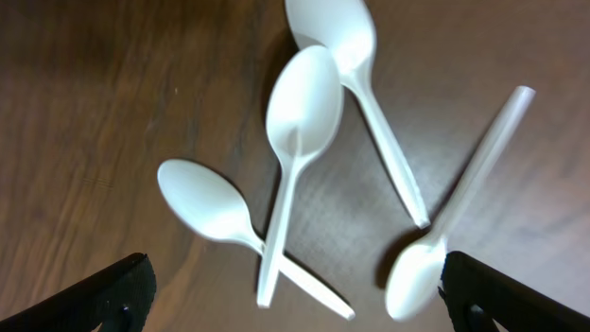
Quick one: depth of the surface at (x=345, y=318)? It's roughly 22.8 cm from the lens.
i need the depth for the surface at (x=244, y=18) I'd estimate 14.5 cm.
Give the 3D distance separating the surface at (x=338, y=240) and the surface at (x=335, y=50). The distance is about 11.7 cm.
Let me check the distance from the surface at (x=345, y=318) to the surface at (x=42, y=260). Approximately 20.3 cm.
what depth is the surface at (x=338, y=240) at The surface at (x=338, y=240) sits about 20.0 cm away.
How far do you reckon the surface at (x=531, y=208) is from the surface at (x=244, y=18)? roughly 22.0 cm
How far does the camera sit from the surface at (x=531, y=208)? Close to 20.9 cm.
